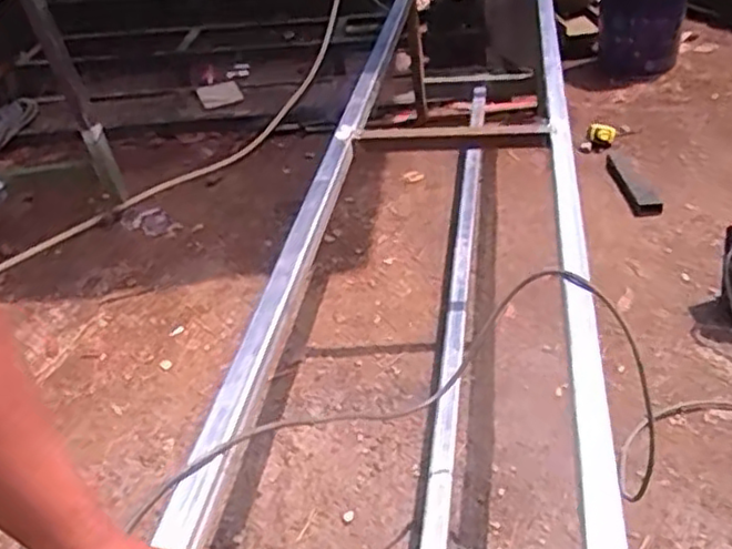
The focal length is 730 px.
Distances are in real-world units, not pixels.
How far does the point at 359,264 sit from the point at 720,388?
807mm

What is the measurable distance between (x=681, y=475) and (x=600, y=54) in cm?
187.6

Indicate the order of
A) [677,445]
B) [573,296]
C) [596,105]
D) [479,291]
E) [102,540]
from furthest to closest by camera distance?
1. [596,105]
2. [479,291]
3. [677,445]
4. [573,296]
5. [102,540]

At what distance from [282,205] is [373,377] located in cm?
71.3

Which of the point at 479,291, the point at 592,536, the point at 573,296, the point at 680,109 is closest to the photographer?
the point at 592,536

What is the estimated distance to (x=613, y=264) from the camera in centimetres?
150.6

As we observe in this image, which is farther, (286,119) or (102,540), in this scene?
(286,119)

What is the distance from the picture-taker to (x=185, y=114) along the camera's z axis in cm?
250.2

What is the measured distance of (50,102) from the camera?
2.567m

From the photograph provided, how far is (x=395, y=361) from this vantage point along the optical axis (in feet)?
4.385

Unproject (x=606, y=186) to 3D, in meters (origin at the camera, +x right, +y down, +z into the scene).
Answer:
(0.619, -0.226, 1.813)

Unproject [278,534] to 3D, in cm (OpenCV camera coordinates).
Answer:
(-12.8, 38.9, 110.8)

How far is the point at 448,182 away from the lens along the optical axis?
1.954 m

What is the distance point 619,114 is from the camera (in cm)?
220.7

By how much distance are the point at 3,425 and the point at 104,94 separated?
8.044ft

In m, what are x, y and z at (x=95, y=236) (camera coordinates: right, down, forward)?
(-0.671, -0.095, 1.912)

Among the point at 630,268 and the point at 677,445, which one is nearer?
the point at 677,445

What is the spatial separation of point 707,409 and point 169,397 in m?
0.942

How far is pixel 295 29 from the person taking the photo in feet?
9.274

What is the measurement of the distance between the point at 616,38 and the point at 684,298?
4.409ft

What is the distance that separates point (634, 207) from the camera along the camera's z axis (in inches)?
65.45

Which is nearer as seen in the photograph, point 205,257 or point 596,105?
point 205,257

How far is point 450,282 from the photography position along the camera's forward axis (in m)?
1.360
